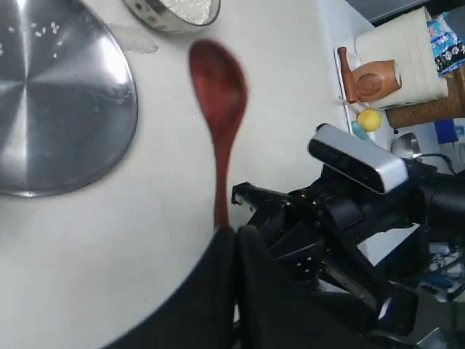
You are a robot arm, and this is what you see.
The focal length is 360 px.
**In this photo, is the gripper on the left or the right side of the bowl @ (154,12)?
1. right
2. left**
1

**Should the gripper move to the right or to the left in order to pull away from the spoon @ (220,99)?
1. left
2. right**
2

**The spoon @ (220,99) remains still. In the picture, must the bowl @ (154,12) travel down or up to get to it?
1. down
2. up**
1

